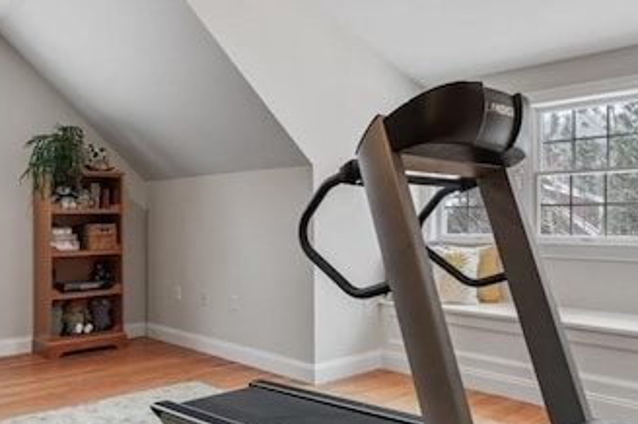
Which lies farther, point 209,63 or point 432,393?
point 209,63

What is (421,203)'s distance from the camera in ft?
16.6

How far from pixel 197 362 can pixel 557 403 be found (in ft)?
9.85

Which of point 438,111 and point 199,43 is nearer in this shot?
point 438,111

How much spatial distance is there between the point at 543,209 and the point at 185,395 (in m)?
2.65

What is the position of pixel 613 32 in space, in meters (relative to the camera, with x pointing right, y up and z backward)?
(1.66, 1.03, -4.05)

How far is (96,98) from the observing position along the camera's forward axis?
4.95 meters

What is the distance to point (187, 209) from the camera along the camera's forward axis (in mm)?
5291

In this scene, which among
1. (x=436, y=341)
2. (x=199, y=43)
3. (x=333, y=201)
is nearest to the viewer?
(x=436, y=341)

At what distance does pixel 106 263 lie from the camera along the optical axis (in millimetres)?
5384

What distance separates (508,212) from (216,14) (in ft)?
7.14

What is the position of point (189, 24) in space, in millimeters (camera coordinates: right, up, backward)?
(-748, 1073, -3698)

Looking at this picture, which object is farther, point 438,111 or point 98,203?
point 98,203

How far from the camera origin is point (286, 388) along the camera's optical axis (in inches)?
129

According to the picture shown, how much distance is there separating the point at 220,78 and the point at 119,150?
1.99 meters

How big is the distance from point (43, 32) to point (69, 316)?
2.19 m

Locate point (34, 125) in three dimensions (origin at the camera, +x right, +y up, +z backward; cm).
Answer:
(-231, 70, -505)

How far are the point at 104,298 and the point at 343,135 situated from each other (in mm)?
2432

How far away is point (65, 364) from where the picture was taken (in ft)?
14.8

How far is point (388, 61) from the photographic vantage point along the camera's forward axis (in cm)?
483

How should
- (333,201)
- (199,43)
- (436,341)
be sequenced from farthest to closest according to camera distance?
(333,201) > (199,43) > (436,341)

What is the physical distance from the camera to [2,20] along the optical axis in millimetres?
4623

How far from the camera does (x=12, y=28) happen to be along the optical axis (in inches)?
183
